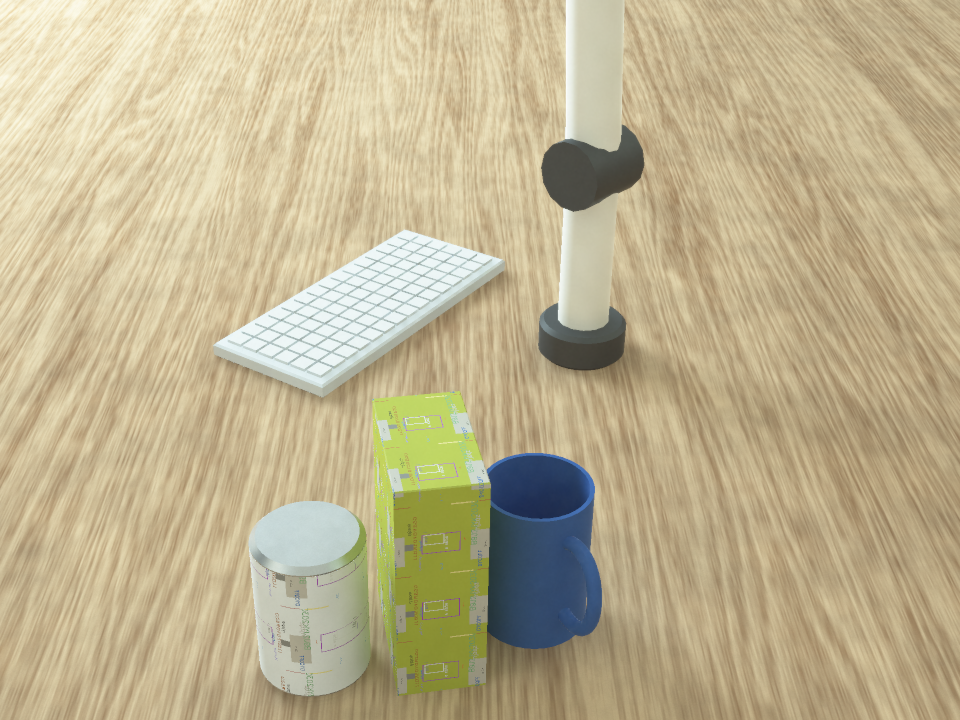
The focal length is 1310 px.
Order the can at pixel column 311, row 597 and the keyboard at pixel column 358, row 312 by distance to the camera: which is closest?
the can

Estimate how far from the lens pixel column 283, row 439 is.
110.7 centimeters

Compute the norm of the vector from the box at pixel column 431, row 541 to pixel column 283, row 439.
34.3 centimeters

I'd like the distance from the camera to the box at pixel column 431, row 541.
79.6 centimeters

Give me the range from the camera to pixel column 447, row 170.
160.6 centimeters

